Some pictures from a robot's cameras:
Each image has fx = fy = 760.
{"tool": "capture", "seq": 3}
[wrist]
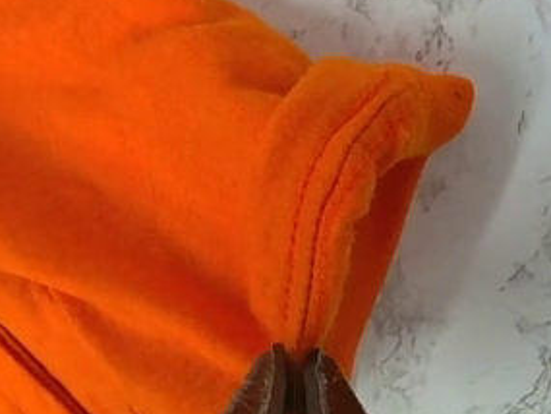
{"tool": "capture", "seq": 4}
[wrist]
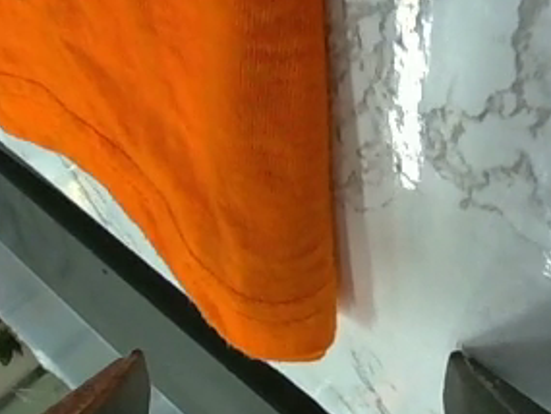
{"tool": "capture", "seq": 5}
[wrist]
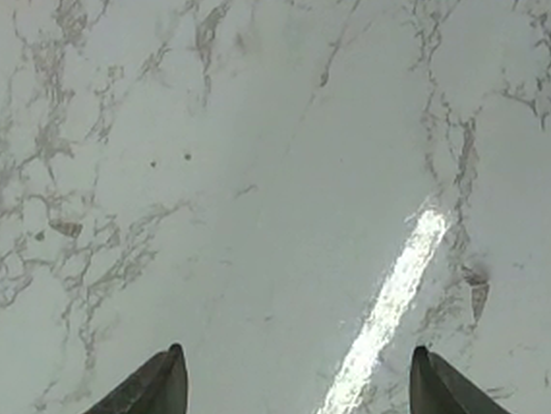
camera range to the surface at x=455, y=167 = 12.4in
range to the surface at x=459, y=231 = 12.2in
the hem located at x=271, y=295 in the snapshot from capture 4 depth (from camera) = 5.8in
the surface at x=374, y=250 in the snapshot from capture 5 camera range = 13.0in
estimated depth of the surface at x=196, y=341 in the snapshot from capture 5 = 14.9in
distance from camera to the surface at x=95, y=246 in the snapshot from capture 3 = 7.4in
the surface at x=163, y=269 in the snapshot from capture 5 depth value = 15.5in
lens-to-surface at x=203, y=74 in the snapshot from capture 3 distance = 6.6in
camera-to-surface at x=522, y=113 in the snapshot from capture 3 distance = 6.3in
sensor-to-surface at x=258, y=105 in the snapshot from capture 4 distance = 4.7in
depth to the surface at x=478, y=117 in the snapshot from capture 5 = 12.2in
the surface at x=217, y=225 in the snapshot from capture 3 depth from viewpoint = 7.0in
